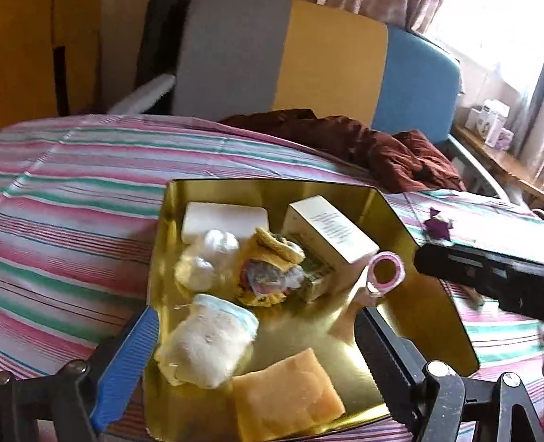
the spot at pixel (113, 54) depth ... 1089 mm
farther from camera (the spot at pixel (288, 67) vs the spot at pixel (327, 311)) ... The spot at pixel (288, 67)
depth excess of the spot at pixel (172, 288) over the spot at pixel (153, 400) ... 107 mm
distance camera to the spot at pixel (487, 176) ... 816 mm
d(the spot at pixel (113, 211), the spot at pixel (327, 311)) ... 288 mm
